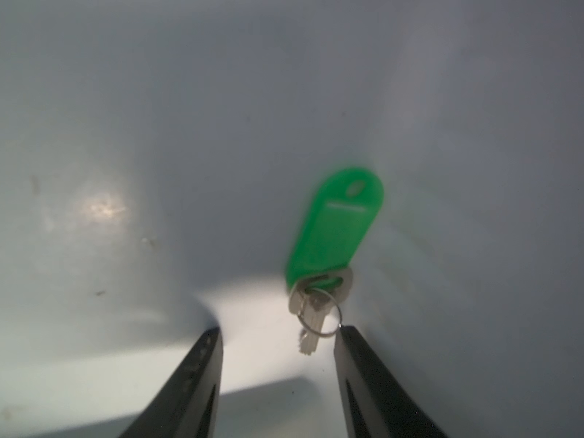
Operator: Does the green key at <335, 231> lie beyond 6 centimetres of the camera? Return a boolean.
Robot: true
Operator: Which has the larger depth value, the spot at pixel <7, 299> or the spot at pixel <30, 418>?
Robot: the spot at pixel <30, 418>
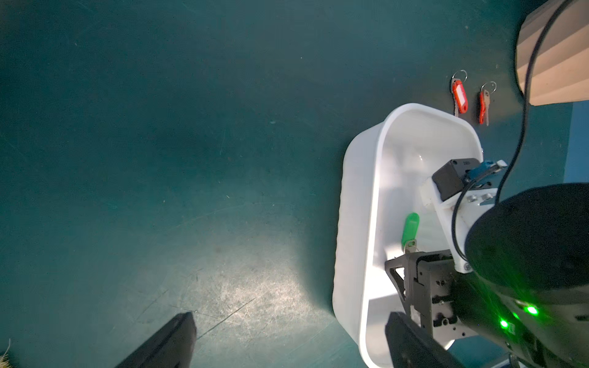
Operator: Does the spot at pixel <278, 273> lie beyond 10 centimetres of the camera? Return a boolean.
Robot: true
Operator: Which has the larger depth value, the spot at pixel <217, 23> or the spot at pixel <444, 141>?
Robot: the spot at pixel <444, 141>
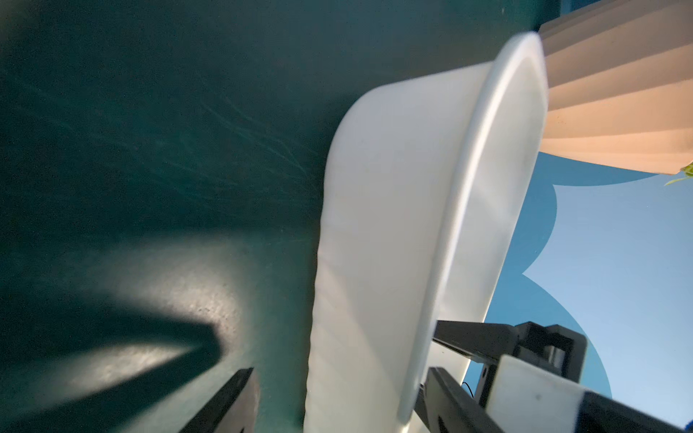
Operator: Does the spot at pixel <495, 371> lie beyond 8 centimetres of the camera? Return a boolean.
Robot: true
Operator: Which has the larger depth value, the spot at pixel <596, 151> or the peach flower pot at <618, 94>?
Robot: the spot at pixel <596, 151>
